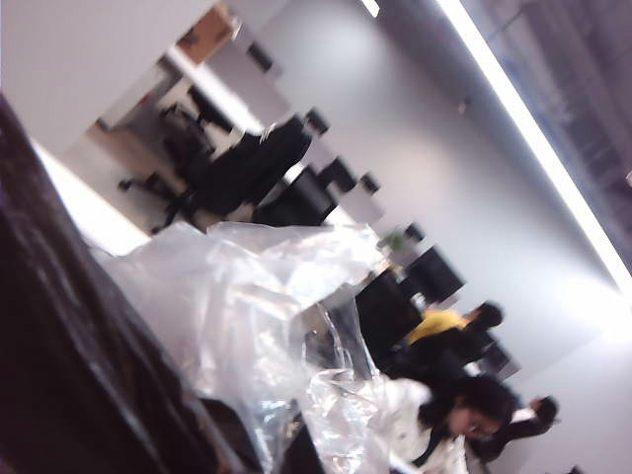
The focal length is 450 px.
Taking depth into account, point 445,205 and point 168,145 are 131.2 in apart.
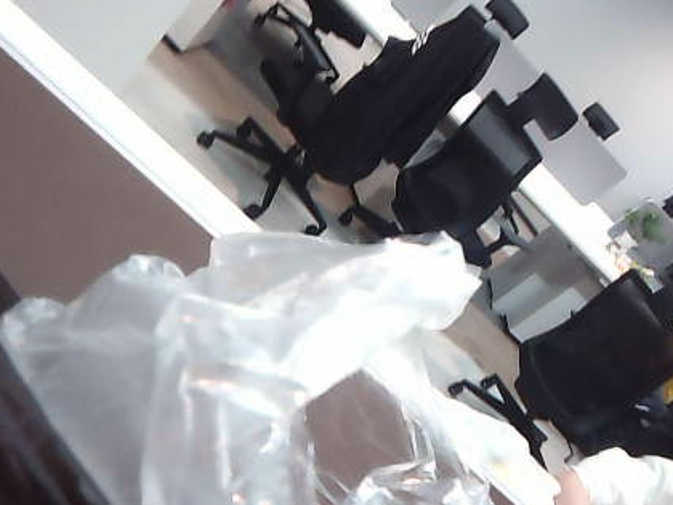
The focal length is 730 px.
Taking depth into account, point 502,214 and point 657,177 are 83.8 in apart.
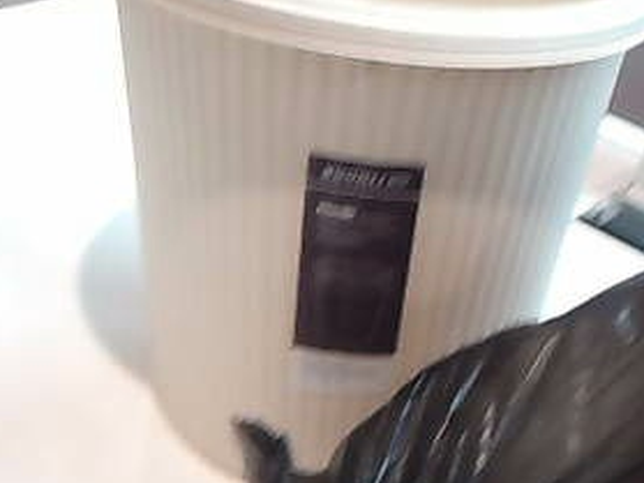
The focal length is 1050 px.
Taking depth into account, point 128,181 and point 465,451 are 18.1 in apart.
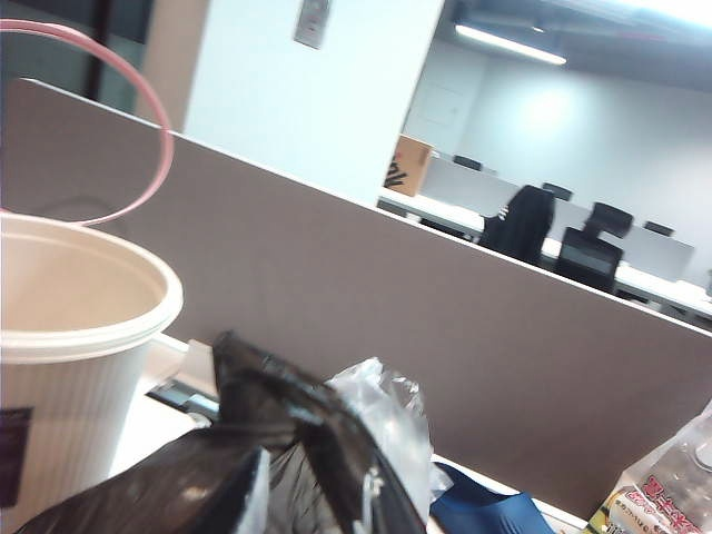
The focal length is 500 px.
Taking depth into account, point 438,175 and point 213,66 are 93.5 in apart.
